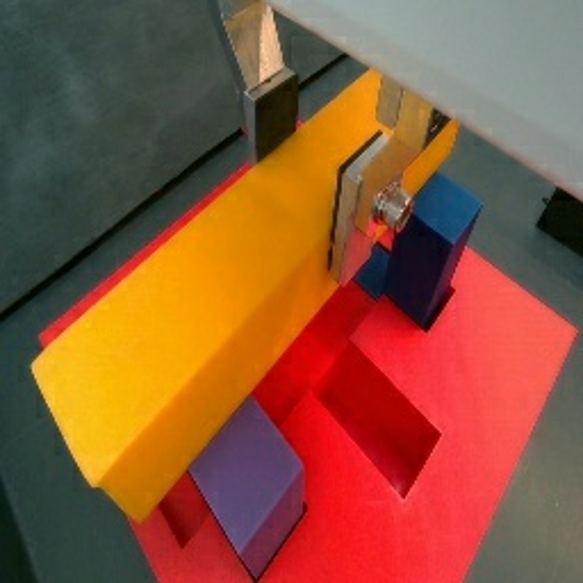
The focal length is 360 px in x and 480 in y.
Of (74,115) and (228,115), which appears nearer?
(74,115)

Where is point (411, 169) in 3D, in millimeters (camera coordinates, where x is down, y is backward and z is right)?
(-41, -155, 55)

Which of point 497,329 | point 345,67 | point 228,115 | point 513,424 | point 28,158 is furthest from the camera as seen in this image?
point 345,67

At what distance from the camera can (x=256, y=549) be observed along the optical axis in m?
0.126

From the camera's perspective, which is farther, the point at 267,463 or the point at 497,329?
the point at 497,329

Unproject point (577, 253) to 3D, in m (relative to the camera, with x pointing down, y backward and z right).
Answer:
(-0.026, -0.302, 0.250)

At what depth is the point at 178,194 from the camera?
349mm

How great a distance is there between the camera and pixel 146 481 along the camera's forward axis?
0.102 metres

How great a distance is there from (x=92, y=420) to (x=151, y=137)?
11.58 inches

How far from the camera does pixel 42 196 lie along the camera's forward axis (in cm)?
29.6

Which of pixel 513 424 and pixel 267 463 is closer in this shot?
pixel 267 463

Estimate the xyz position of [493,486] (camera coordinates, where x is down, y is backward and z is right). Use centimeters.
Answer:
(7.0, -17.0, 10.0)

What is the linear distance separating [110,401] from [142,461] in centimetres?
1.5

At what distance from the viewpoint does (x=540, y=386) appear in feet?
0.630

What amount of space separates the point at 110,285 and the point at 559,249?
358 millimetres

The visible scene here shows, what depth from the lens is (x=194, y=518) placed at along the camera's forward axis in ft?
0.582

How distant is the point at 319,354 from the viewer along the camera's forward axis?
0.218 meters

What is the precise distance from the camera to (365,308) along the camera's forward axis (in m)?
0.230

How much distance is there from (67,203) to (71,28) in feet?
0.372

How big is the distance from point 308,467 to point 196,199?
236 millimetres

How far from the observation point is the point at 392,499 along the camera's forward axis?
169 millimetres

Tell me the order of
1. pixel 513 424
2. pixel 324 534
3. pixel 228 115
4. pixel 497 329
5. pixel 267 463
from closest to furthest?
pixel 267 463 → pixel 324 534 → pixel 513 424 → pixel 497 329 → pixel 228 115

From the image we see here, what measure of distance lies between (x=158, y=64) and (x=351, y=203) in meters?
0.308
